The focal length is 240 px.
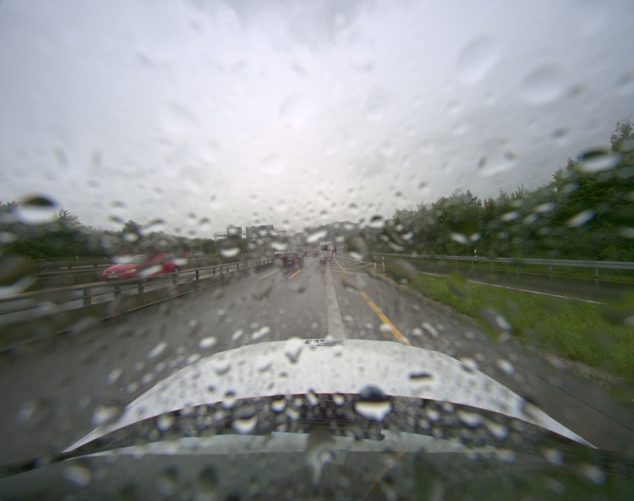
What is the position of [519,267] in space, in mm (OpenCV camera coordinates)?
(15347, 1427, 18423)

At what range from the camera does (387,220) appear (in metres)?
53.3

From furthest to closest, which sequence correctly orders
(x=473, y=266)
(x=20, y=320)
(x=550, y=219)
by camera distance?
1. (x=473, y=266)
2. (x=550, y=219)
3. (x=20, y=320)

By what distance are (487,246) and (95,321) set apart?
26.8m

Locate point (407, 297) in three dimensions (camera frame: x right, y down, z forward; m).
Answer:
(2.70, 1.50, 7.42)

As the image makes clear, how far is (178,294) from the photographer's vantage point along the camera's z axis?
825cm

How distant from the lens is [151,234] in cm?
5413

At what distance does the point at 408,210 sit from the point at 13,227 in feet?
181

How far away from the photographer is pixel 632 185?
43.8 ft

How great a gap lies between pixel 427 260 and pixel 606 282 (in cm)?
1376

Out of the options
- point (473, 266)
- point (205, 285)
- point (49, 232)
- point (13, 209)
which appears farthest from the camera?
point (49, 232)

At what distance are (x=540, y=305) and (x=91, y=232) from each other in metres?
55.3

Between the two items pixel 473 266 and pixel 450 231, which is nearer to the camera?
pixel 473 266

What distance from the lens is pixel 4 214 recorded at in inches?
1132

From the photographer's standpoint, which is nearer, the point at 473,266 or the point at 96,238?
the point at 473,266

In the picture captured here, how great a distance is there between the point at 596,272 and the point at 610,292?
357 centimetres

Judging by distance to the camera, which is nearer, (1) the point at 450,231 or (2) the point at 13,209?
(1) the point at 450,231

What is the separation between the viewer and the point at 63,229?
116 ft

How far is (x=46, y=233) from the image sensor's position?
32419mm

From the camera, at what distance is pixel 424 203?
36.0m

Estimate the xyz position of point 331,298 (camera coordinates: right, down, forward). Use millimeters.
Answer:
(304, 1537, 7419)

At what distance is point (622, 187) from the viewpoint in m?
14.8

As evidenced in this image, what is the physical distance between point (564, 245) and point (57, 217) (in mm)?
59004
